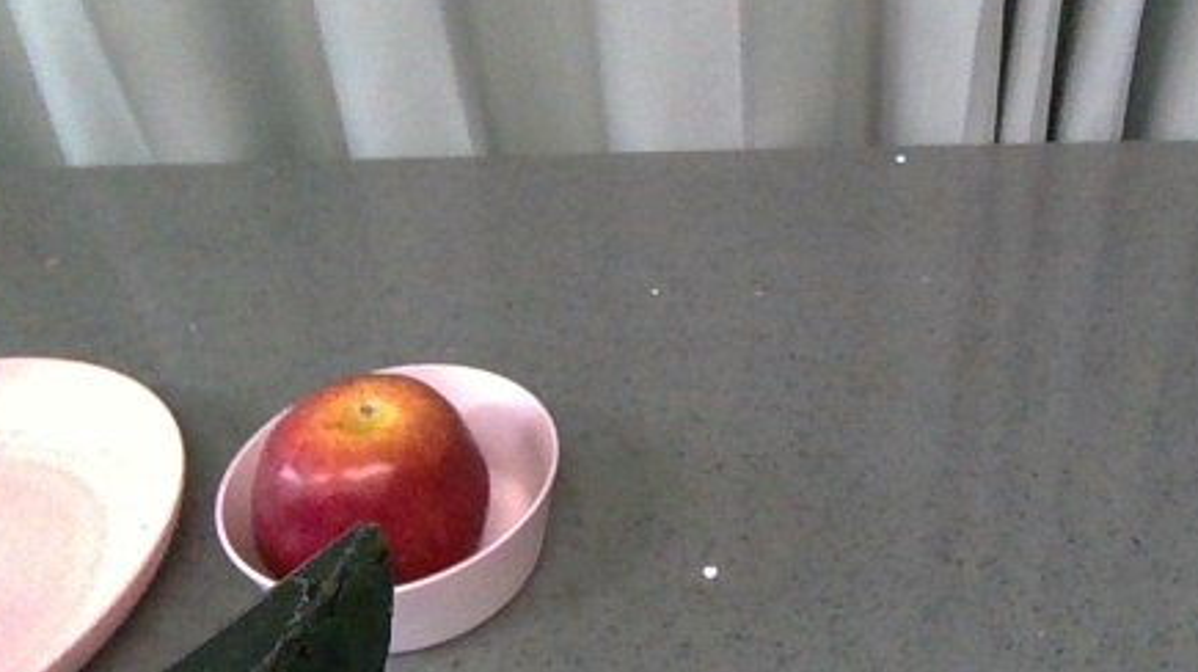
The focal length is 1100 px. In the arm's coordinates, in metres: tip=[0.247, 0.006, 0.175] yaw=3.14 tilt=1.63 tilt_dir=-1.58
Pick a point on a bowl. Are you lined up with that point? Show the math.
Bowl: at (439, 607)
Going straight down, the gripper lands: below the image
Error right in the image ≈ -0.115 m
Error up in the image ≈ 0.193 m
Image right, in the arm's axes = (cos(yaw), sin(yaw)) = (cos(3.14), sin(3.14)) = (-1.000, 0.002)
Image up, in the arm's axes = (-sin(yaw), cos(yaw)) = (-0.002, -1.000)
Move = error right × image right + error up × image up = -0.115 × (-1.000, 0.002) + 0.193 × (-0.002, -1.000) = (0.115, -0.193) m
Goal = tip + move = (0.247, 0.006) + (0.115, -0.193) = (0.362, -0.187) m
Length of the move = √(0.115² + (-0.193)²) = 0.225 m
Lined up (within 0.02 m)? 0.225 ≥ 0.02, so no
